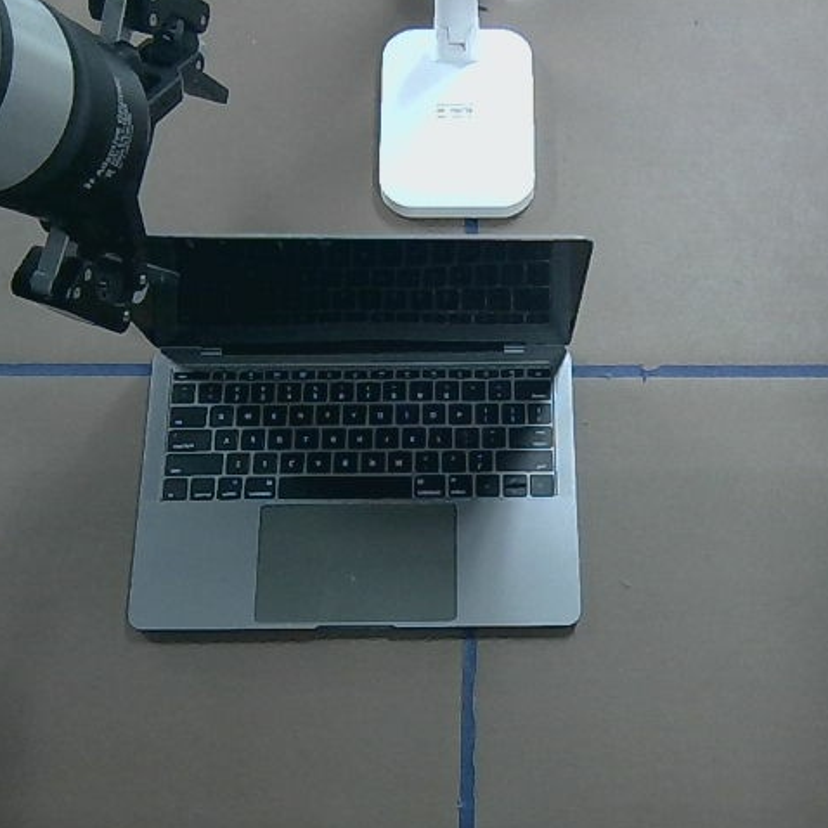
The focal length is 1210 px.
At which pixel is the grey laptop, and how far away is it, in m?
(340, 430), 0.867 m
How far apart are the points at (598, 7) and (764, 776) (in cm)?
64.7
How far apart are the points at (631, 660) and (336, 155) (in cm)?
46.5
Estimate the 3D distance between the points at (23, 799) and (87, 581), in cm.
14.9
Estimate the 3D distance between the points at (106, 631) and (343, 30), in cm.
53.6
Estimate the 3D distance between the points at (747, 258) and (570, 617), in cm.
32.2
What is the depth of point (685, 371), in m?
0.90
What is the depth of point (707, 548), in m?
0.85
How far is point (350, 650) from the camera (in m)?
0.82
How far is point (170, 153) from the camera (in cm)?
96.8
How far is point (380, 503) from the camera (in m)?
0.85
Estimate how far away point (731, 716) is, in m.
0.81
